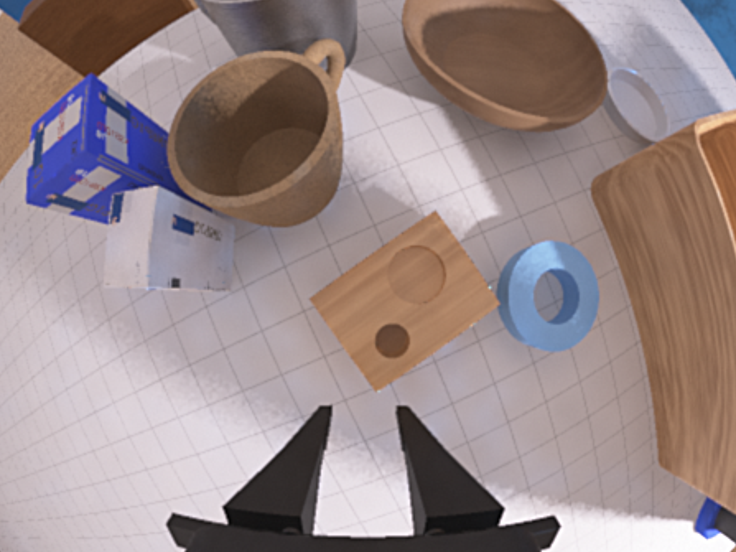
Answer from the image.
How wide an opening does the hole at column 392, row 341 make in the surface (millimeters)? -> 18 mm
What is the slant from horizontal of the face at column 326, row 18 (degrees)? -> 89 degrees
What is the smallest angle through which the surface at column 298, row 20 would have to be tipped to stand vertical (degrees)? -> 1 degree
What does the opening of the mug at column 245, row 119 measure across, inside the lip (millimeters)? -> 72 mm
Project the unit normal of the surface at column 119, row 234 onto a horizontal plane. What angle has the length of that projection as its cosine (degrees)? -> 90 degrees
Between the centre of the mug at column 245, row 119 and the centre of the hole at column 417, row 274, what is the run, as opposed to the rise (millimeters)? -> 99 mm
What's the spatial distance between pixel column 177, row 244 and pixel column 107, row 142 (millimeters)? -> 56 mm
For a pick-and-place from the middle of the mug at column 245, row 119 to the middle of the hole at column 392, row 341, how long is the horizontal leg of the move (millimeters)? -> 116 mm
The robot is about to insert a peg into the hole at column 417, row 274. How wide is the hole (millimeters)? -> 30 mm
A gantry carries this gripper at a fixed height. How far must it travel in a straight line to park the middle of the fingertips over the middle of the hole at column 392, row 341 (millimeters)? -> 32 mm
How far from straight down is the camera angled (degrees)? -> 4 degrees
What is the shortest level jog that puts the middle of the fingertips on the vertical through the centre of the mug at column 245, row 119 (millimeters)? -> 136 mm
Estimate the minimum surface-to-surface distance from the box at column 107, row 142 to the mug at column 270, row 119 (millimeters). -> 12 mm
